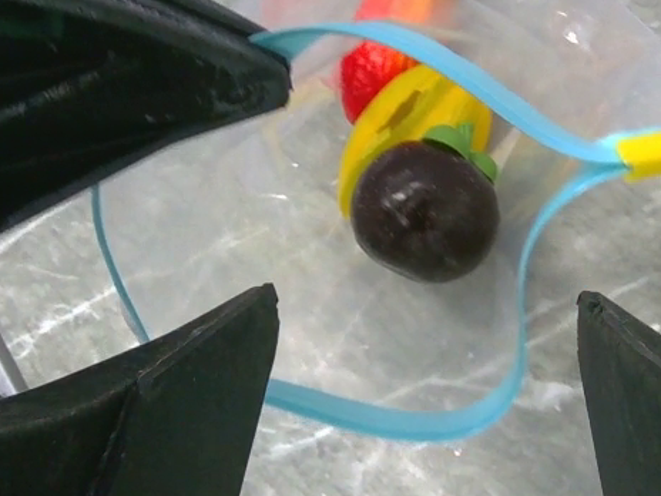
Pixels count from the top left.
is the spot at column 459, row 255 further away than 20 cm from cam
yes
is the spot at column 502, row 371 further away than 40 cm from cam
no
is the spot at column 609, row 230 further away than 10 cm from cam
yes
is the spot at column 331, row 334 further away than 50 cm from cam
no
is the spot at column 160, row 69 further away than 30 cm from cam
no
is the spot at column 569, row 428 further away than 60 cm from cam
no
